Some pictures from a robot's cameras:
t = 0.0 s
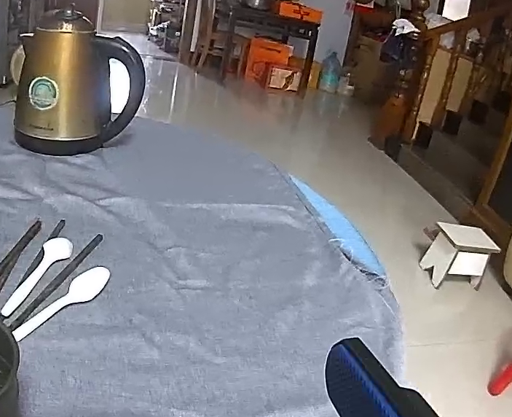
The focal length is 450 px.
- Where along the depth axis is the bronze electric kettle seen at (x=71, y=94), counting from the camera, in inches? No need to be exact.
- 24 inches
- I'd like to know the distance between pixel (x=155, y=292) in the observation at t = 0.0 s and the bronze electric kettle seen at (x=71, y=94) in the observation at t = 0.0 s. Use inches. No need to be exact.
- 14 inches
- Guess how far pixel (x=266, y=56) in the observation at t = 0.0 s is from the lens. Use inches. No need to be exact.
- 169 inches
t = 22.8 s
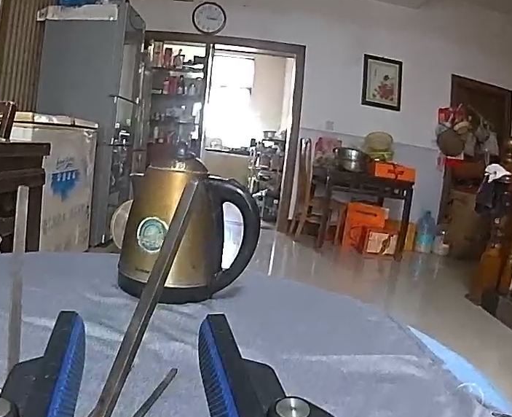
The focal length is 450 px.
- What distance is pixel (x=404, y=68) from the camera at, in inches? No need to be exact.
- 188 inches
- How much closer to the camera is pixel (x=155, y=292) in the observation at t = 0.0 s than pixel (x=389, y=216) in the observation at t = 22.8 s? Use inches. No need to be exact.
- 160 inches
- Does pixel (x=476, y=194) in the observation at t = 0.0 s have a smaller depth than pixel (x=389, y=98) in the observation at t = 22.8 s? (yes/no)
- yes
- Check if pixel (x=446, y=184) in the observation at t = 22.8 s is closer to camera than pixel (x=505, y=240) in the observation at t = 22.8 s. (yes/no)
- no
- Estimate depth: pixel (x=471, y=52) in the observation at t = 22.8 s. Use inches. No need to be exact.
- 187 inches
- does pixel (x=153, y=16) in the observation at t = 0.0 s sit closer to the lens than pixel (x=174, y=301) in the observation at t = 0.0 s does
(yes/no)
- no
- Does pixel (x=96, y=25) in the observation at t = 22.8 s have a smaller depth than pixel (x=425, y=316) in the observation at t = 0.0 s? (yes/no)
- no
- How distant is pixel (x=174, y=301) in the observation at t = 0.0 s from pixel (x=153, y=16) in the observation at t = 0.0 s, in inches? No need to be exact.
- 193 inches
